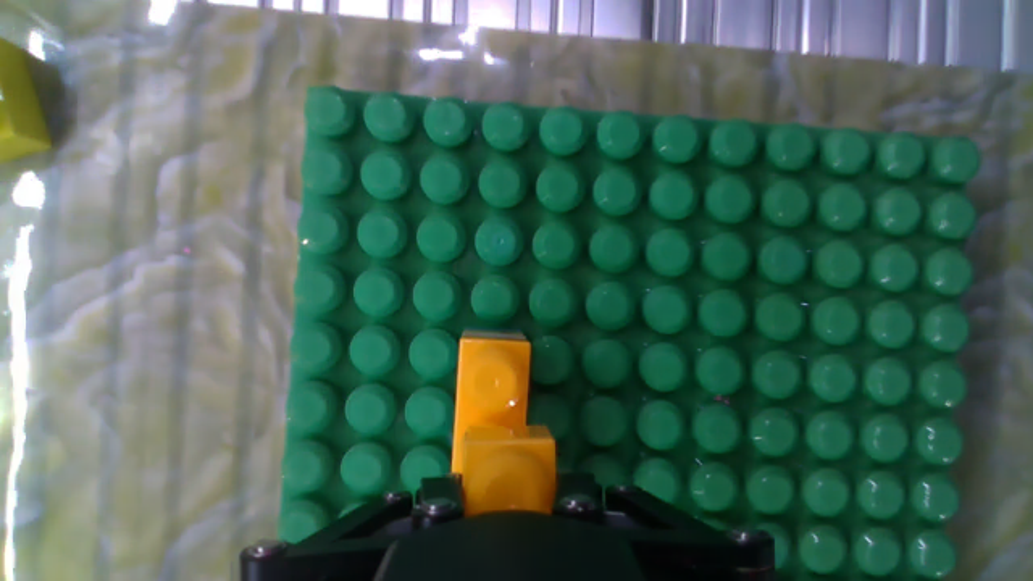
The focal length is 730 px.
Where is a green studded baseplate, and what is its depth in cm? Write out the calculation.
Location: (719, 260)
Opposite edges: (298, 313), (954, 363)
Size in pixels = sqrt((954 - 298)^2 + (363 - 313)^2) = 658 px
Real size ≈ 37.0 cm
Depth = focal length * real size / size in pixels = 730 * 37.0 / 658 = 41.0 cm
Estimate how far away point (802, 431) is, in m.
0.41
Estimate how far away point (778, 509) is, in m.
0.40
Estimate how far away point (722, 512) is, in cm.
40.7
